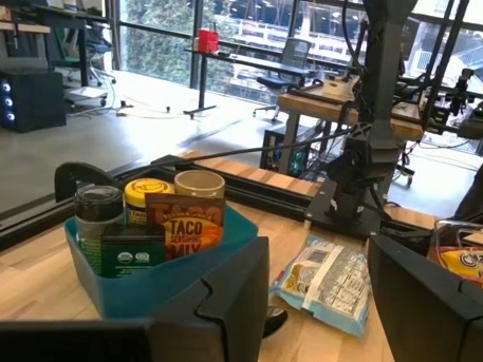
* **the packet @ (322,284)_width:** 10.1 cm
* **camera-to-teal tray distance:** 31.8 cm
